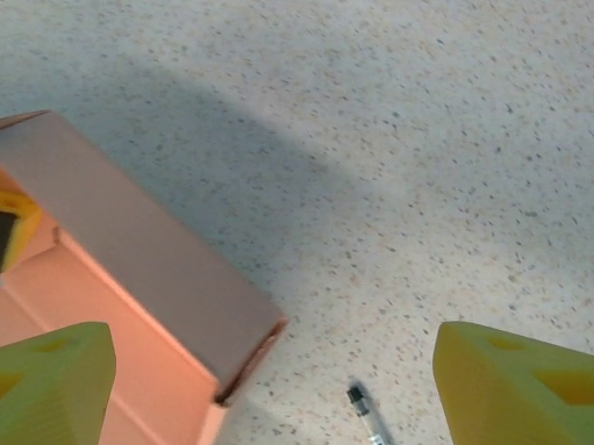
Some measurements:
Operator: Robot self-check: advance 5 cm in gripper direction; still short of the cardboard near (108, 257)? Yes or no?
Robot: yes
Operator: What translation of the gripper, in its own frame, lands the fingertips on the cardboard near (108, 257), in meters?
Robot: left by 0.063; down by 0.034; forward by 0.075
